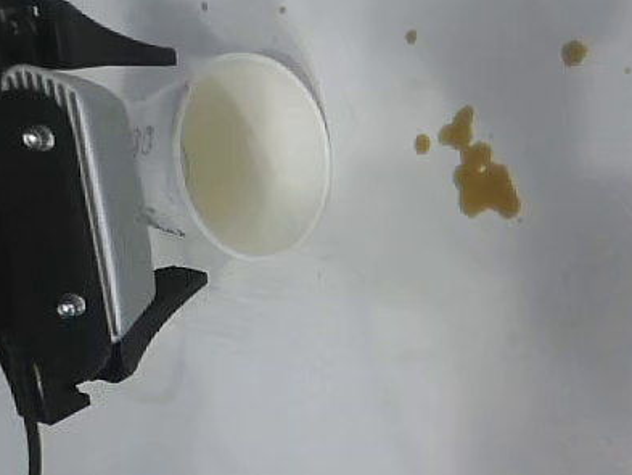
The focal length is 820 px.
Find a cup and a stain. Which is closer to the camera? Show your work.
Cup: at (254, 156), depth ~ 41.0 cm
Stain: at (480, 173), depth ~ 34.2 cm
Compare the depths: 34.2 < 41.0
Closer to the camera: stain
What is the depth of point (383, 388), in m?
0.377
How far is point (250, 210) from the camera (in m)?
0.412
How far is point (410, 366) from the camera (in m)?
0.368
